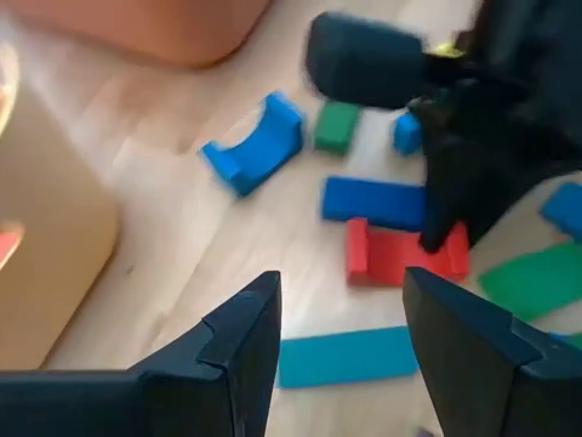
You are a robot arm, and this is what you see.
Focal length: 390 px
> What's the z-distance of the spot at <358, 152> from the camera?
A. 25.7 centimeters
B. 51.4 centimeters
A
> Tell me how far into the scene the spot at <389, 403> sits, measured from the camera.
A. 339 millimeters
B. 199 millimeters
B
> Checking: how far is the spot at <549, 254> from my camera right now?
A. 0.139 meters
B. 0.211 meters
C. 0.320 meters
B
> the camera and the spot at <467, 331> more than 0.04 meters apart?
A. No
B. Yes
B
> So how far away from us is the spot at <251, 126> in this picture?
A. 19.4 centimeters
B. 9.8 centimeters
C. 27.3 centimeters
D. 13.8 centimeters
C
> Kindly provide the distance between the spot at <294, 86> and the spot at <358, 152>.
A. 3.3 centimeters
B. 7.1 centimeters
B
